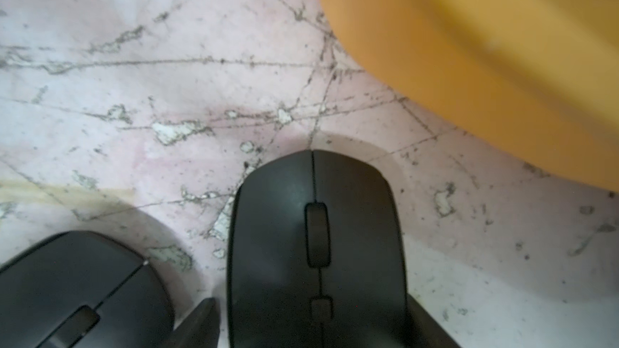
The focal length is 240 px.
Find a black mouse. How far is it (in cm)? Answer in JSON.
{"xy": [315, 271], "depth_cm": 7.6}
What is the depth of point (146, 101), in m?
0.087
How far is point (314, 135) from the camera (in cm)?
9.1
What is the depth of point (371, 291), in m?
0.077
